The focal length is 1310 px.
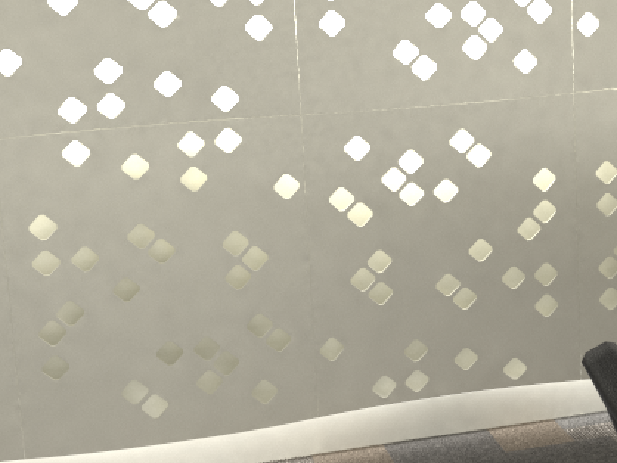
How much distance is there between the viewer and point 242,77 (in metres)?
2.65

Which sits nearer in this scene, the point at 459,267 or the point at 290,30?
the point at 290,30

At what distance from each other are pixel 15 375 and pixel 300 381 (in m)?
0.57

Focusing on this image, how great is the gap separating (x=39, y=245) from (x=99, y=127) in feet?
0.85

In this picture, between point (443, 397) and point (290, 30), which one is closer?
point (290, 30)

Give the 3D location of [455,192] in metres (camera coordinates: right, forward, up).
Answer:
(0.32, 2.84, 0.08)

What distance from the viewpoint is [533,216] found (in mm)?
2813

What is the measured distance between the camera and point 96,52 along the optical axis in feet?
8.50

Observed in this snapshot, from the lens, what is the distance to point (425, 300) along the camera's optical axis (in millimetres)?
2821

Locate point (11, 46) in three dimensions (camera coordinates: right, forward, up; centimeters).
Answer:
(-57, 256, 36)

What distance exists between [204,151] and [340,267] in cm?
38

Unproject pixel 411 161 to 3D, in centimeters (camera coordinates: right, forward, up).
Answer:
(22, 280, 15)

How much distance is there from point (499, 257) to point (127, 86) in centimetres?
87

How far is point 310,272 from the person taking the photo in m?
2.76

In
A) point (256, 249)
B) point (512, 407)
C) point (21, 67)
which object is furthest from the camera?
point (512, 407)

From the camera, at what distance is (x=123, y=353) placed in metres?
2.72

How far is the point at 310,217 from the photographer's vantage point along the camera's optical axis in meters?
2.73

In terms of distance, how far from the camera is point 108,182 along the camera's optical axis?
2.66 meters

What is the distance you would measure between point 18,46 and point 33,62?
0.04 m

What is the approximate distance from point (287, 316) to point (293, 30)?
1.95 ft

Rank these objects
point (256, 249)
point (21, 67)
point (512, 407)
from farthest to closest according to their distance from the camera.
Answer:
point (512, 407) > point (256, 249) > point (21, 67)

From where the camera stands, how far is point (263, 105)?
8.76ft

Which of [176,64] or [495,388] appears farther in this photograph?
[495,388]
